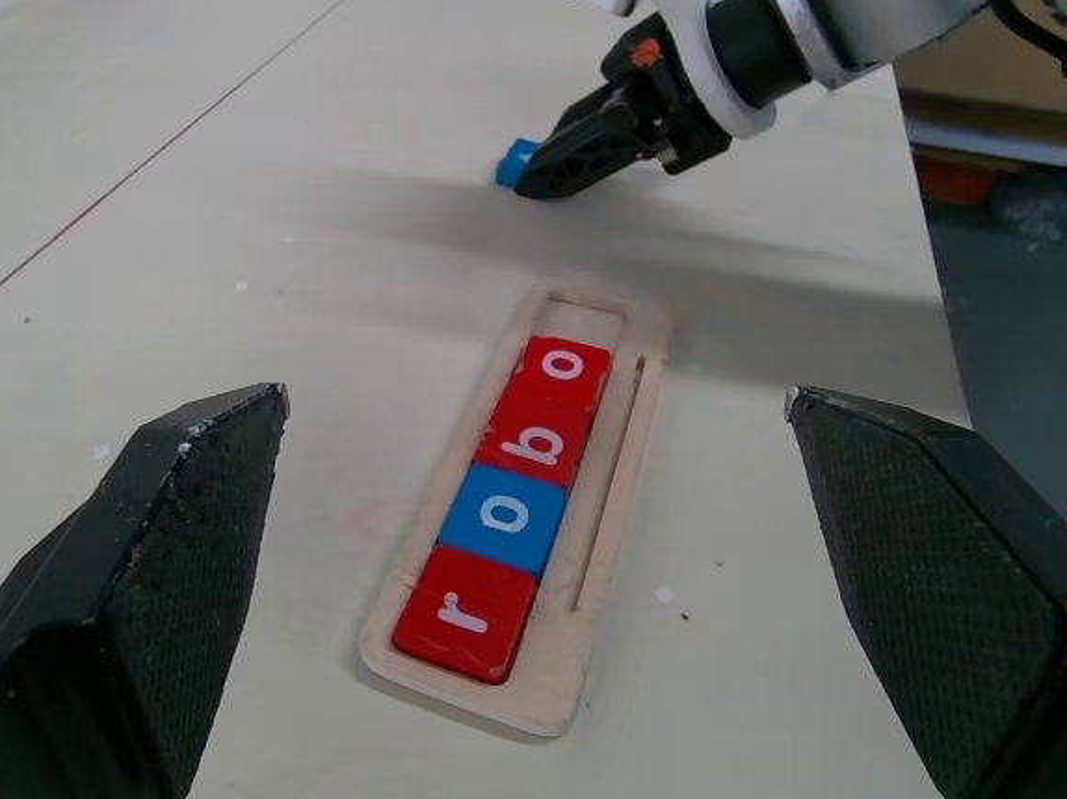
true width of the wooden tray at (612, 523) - 2.3in.
